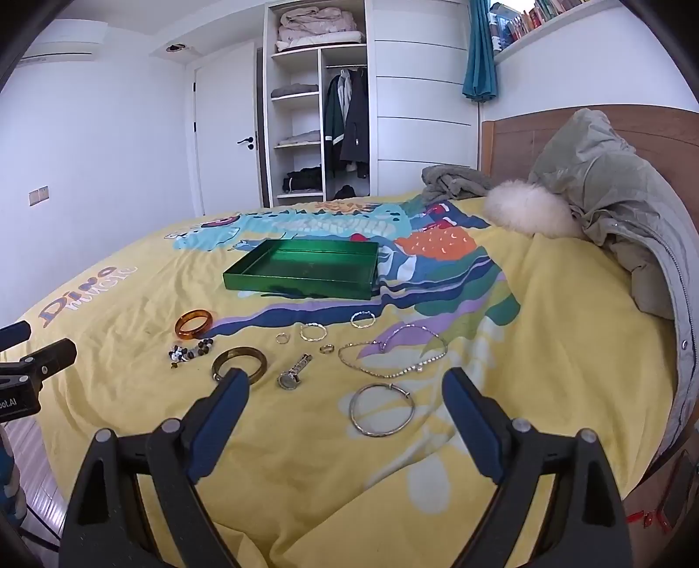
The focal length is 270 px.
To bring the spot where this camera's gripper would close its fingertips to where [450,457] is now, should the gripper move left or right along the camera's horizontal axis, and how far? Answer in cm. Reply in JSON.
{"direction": "right", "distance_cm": 9.3}

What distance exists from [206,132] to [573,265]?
2866mm

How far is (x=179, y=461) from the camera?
0.172 ft

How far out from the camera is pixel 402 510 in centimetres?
16.2

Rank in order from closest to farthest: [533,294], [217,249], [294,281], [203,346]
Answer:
[533,294] < [203,346] < [294,281] < [217,249]

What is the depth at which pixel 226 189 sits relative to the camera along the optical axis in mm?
2245

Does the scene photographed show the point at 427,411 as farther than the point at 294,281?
No

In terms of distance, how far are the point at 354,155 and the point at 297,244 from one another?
1.24m

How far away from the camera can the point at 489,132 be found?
1.14 meters

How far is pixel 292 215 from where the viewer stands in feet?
3.54

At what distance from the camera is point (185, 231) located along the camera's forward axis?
102.9 centimetres

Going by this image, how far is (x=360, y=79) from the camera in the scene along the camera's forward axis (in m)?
1.40

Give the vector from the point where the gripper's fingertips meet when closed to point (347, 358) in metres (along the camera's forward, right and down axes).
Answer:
(0.213, 0.001, 0.047)

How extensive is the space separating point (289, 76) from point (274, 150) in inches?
31.73

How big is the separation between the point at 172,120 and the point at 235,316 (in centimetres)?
268.7

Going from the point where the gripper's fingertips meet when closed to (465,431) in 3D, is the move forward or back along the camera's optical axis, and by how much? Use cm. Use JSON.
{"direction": "back", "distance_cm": 4.9}

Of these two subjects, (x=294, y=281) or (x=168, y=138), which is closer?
(x=294, y=281)

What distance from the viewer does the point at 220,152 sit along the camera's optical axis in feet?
6.79

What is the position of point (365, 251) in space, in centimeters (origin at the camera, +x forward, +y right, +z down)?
(65.7, 4.7, -10.5)

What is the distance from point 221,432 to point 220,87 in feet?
9.25

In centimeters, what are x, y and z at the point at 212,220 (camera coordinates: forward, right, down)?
(117.6, -65.8, -36.3)

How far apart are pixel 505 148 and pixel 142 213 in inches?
103.34

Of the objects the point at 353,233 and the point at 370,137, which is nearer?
the point at 353,233

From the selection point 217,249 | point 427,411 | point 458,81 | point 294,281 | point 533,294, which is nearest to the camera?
point 427,411

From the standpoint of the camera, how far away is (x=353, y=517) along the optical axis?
16.4cm

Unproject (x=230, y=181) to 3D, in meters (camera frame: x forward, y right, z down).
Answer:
(2.184, -1.086, -1.060)

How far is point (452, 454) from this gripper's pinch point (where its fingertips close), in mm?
160
